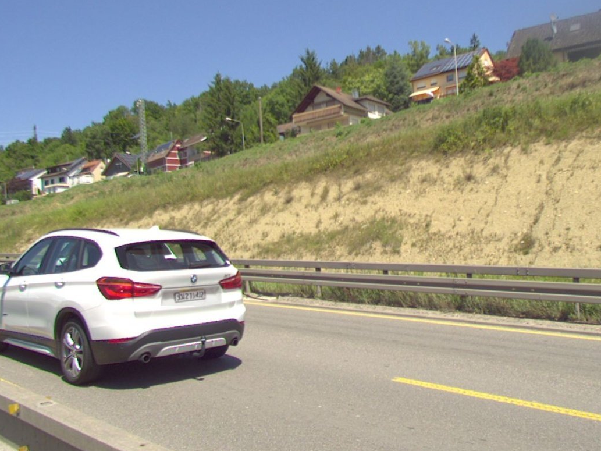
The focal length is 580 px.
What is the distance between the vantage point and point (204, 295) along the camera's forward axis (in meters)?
4.93

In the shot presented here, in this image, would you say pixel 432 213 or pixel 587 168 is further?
pixel 432 213

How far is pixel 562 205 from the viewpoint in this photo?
1543cm

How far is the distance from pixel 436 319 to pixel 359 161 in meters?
15.5

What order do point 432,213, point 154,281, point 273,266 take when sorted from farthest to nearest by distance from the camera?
point 432,213, point 273,266, point 154,281

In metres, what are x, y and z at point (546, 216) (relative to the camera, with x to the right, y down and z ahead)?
(6.73, -0.25, 15.37)

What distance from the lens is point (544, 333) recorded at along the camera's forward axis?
8361 mm

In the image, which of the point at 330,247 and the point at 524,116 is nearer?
the point at 330,247

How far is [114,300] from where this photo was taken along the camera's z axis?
534cm

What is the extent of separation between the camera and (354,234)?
19.3 metres

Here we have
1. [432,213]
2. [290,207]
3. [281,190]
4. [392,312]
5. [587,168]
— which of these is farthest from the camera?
[281,190]

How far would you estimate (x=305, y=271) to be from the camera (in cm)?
568

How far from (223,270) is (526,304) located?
6.56 meters

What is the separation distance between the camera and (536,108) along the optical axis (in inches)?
816

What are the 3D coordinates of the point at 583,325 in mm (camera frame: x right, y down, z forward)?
(4450, 1522, 8745)

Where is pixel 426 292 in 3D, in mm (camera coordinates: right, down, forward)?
(2402, 1244, 10905)

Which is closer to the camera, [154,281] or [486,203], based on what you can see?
[154,281]

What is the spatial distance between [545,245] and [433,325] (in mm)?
6238

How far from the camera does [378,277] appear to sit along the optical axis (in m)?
11.7

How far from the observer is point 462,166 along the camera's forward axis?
20.2m

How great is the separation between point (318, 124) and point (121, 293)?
237 ft

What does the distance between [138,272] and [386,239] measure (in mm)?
12891

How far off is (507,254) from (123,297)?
11629 millimetres
